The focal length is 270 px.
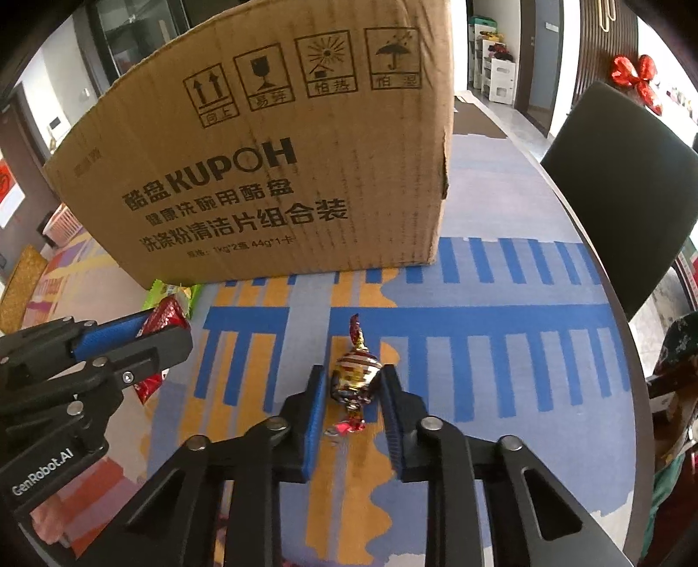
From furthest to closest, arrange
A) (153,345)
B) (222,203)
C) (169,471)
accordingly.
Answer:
(222,203) → (153,345) → (169,471)

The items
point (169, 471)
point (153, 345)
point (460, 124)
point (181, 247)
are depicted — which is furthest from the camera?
point (460, 124)

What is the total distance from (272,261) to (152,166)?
0.090 meters

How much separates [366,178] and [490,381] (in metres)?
0.112

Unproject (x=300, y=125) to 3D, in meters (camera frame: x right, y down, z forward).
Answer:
(-0.019, -0.063, 0.081)

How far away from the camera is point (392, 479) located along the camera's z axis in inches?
3.99

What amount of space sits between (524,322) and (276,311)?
147 mm

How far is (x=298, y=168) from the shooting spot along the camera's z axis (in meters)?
0.097

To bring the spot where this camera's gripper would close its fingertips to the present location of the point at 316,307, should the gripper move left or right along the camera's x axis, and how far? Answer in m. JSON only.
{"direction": "left", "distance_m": 0.022}

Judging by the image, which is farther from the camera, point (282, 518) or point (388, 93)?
point (282, 518)

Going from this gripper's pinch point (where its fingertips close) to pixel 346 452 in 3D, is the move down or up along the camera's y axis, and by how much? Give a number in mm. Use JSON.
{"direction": "down", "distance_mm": 34}

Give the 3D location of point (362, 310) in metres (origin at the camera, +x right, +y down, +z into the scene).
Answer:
(0.005, 0.006, 0.150)

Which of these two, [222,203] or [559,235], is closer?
[222,203]

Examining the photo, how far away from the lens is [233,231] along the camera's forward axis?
0.129m

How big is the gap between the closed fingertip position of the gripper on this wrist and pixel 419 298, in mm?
56

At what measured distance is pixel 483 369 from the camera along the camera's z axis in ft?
0.401

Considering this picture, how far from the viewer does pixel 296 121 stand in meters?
0.079

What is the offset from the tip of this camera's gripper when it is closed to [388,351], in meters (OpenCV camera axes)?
(0.017, -0.010, 0.006)

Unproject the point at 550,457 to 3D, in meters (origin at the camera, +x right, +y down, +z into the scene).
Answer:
(0.099, 0.079, 0.090)

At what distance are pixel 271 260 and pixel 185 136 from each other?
8.8 centimetres

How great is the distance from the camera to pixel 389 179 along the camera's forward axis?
102 mm

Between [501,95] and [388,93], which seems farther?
[501,95]

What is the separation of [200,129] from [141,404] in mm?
173

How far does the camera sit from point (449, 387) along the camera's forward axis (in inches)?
4.74

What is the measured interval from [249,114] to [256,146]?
1.5cm

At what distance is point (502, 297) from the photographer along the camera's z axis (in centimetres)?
14.2

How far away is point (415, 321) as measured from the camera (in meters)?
0.142
